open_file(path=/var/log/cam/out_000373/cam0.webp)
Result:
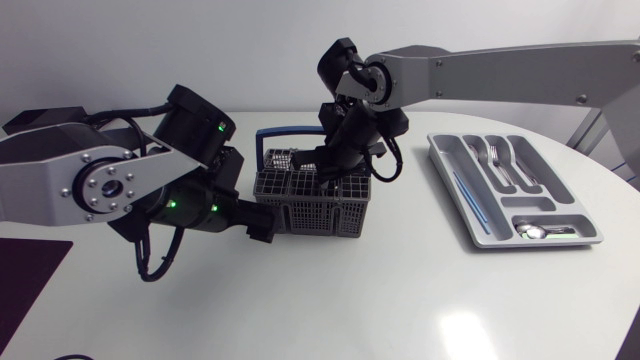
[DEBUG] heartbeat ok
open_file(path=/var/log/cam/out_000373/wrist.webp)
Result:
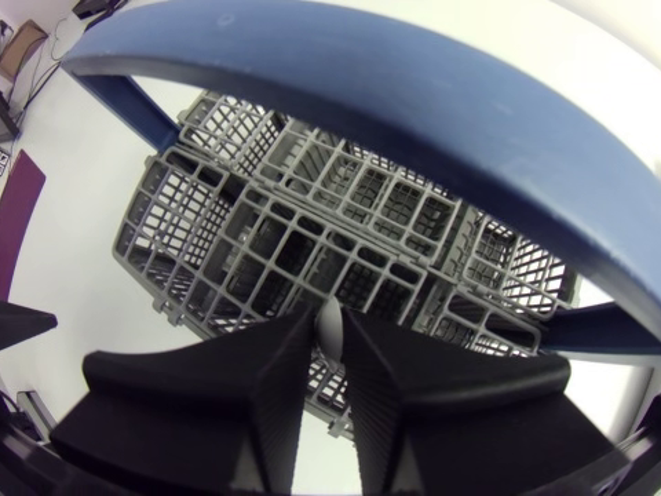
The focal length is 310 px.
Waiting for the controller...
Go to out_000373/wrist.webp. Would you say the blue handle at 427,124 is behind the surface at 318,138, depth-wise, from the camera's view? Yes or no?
no
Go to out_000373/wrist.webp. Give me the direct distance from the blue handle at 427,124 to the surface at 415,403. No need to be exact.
approx 3 centimetres
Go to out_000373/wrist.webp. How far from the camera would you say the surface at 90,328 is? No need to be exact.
Roughly 28 centimetres.
